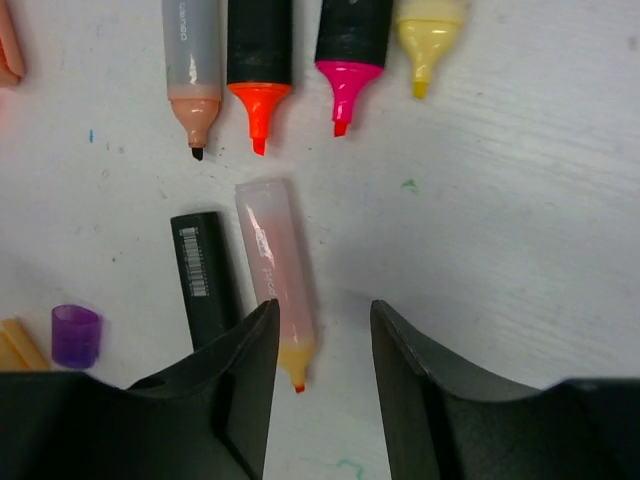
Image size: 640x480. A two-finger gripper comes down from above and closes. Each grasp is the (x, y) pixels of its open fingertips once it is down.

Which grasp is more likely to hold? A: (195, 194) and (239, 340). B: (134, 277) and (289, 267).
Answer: A

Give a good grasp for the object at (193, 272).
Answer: [[183, 185], [229, 353]]

